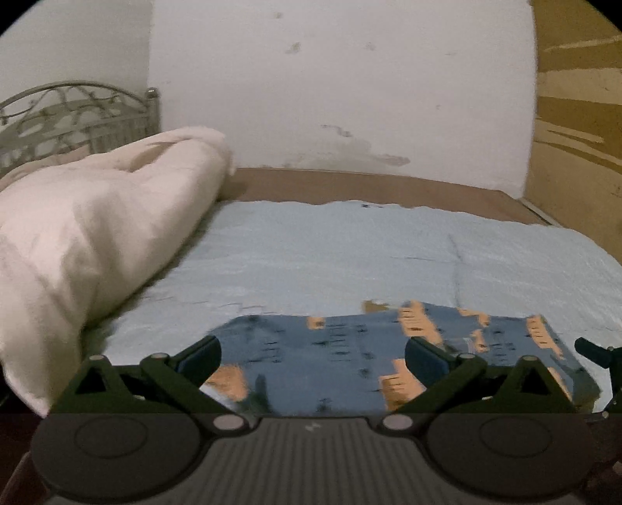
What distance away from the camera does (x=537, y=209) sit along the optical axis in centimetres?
115.0

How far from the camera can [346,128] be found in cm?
141.2

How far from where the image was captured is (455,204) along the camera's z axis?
1.06 m

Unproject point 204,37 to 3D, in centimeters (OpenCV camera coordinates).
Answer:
(-66.4, -137.5, 120.1)

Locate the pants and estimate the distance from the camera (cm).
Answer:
(373,357), 29.6 cm

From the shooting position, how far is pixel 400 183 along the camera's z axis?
1.31 m

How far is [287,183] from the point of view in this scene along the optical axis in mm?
1236

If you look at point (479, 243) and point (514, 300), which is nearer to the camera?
point (514, 300)

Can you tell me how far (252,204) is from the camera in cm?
79.3

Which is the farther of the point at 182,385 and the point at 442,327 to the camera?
the point at 442,327

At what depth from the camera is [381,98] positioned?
4.255ft

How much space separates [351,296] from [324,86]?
1.34 m

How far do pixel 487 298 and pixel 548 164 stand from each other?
1278 mm

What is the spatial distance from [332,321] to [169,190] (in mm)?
418

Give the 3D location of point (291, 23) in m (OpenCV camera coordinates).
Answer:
(-0.132, -1.323, 1.136)

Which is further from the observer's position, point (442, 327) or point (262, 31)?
point (262, 31)

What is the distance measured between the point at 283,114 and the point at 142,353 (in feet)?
4.85

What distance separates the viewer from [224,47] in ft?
4.05
